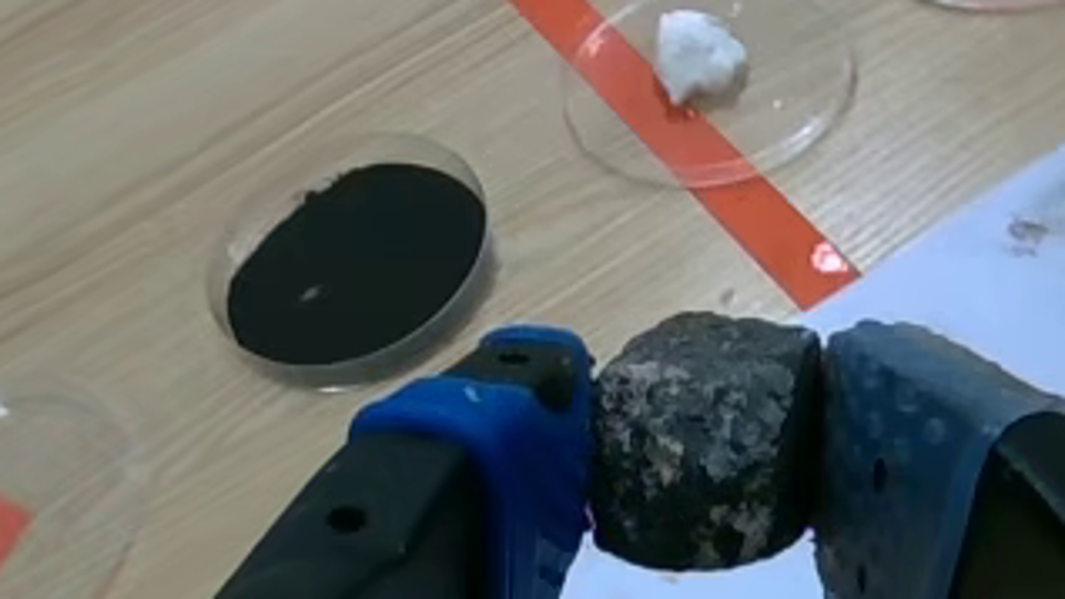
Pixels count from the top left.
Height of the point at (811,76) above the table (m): 0.000
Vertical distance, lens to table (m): 0.296
